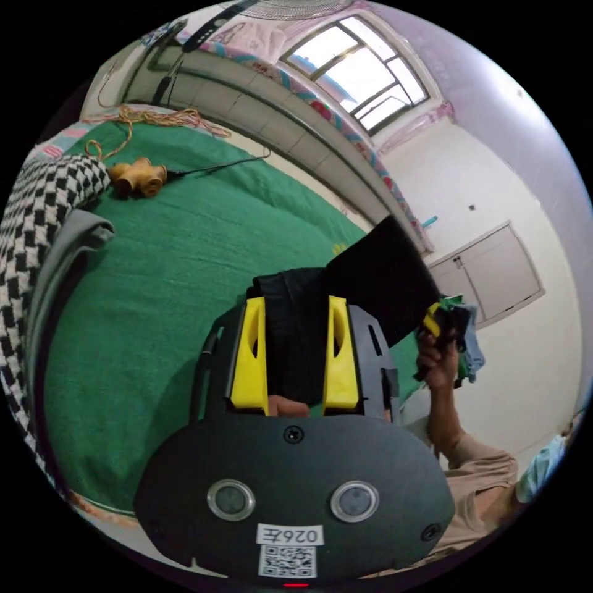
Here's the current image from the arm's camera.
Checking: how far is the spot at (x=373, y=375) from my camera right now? approximately 7.1cm
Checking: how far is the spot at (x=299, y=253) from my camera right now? approximately 34.5cm
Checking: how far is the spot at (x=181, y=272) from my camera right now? approximately 17.9cm
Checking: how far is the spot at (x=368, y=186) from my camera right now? approximately 108.7cm
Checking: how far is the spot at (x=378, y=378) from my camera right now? approximately 6.9cm
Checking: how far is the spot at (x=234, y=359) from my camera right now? approximately 7.6cm
